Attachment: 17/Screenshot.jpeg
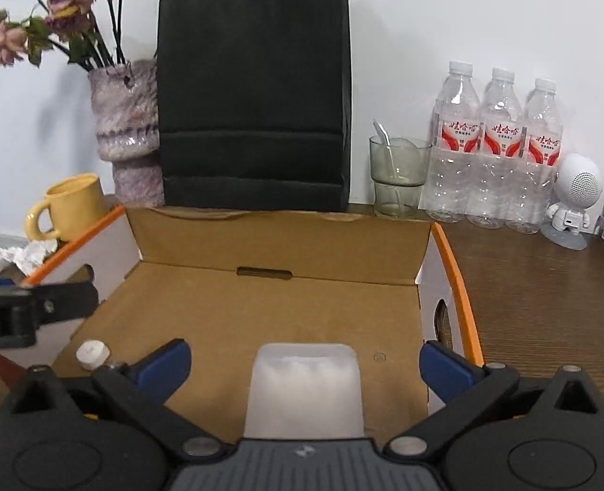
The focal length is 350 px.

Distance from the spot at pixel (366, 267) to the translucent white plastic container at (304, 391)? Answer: approx. 175 mm
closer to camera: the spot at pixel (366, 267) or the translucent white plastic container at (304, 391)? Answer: the translucent white plastic container at (304, 391)
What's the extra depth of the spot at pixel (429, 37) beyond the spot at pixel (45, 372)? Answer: approx. 335 mm
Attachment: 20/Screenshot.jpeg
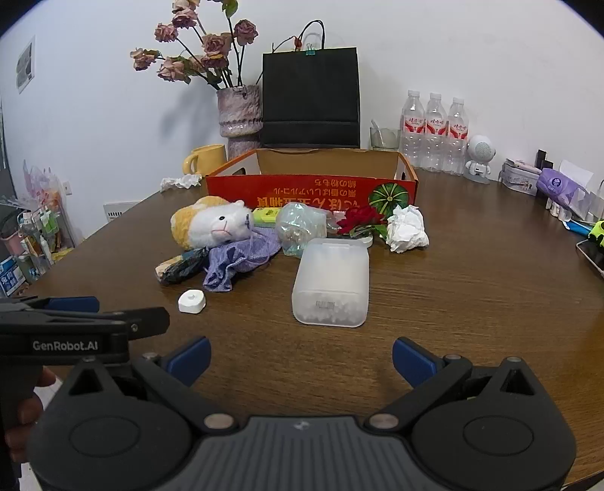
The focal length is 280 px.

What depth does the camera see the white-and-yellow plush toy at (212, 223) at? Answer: approx. 307 mm
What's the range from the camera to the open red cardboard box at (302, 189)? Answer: approx. 400 mm
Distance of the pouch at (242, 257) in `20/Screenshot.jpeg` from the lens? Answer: approx. 284 mm
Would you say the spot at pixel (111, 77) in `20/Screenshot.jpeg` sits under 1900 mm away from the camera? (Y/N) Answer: Y
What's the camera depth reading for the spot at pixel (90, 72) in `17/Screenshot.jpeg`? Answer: approx. 410 mm
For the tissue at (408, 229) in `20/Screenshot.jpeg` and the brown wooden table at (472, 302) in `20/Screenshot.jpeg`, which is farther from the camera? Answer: the tissue
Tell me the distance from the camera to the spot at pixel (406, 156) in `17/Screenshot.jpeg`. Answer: approx. 426 mm
